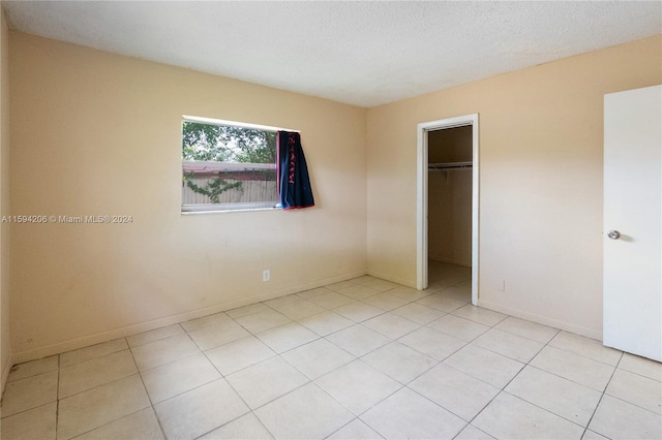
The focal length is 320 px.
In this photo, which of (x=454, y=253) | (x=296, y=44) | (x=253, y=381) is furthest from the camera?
(x=454, y=253)

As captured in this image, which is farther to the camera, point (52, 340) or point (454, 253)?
point (454, 253)

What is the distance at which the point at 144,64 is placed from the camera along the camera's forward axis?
2.79m

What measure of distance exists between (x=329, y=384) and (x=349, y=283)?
2.27 metres

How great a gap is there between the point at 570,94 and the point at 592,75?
18 cm

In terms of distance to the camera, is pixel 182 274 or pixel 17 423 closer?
pixel 17 423

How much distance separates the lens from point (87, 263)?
8.52 feet

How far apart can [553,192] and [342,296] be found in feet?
7.82

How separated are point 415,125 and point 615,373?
298cm

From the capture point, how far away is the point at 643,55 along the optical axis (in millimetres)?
2424

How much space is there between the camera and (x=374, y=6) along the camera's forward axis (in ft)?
6.57

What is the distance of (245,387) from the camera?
2053 millimetres

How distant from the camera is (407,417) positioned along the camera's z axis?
177 centimetres

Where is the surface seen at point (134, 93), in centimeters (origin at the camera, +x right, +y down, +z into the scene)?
(-168, -109, 275)

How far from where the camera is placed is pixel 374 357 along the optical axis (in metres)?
2.41

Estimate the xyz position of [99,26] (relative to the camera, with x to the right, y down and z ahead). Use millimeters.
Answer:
(-1601, -1343, 2219)

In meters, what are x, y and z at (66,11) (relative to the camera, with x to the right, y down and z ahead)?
(-1.69, -1.33, 2.05)

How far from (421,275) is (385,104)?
231 cm

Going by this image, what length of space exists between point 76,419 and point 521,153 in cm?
391

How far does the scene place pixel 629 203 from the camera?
7.89ft

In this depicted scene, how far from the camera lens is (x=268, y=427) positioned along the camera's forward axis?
5.61 ft

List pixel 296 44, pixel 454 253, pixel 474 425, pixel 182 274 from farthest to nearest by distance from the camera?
pixel 454 253
pixel 182 274
pixel 296 44
pixel 474 425

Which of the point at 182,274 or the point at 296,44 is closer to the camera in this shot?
the point at 296,44
